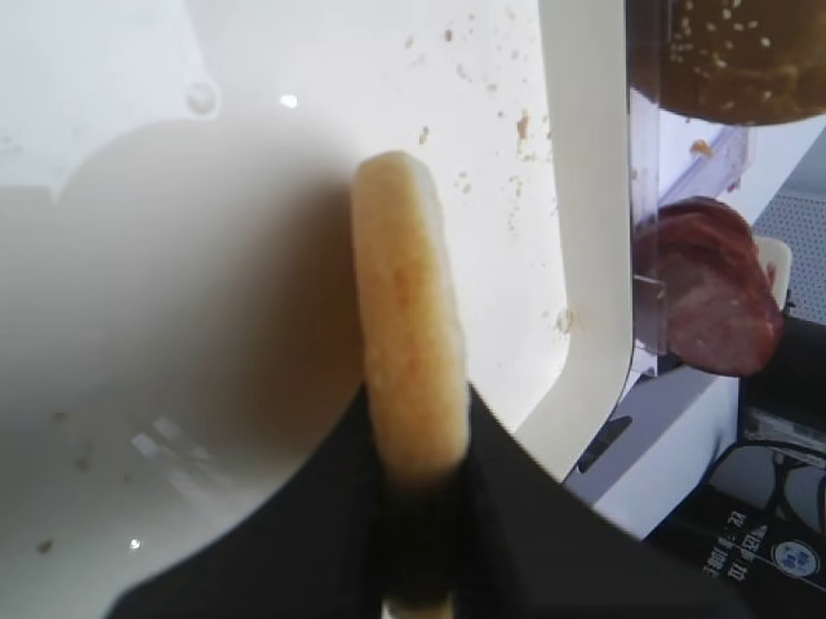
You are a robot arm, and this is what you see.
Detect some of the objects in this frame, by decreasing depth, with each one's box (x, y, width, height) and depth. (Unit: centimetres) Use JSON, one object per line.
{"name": "clear plastic holder", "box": [660, 126, 94, 79], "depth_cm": 35.3}
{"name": "red meat slice", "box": [635, 199, 147, 178], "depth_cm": 24.2}
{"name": "clear plastic holder", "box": [626, 0, 44, 377], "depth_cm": 19.7}
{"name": "sesame bun", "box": [629, 0, 197, 125], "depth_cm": 19.3}
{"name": "white tray", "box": [0, 0, 631, 619], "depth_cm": 12.9}

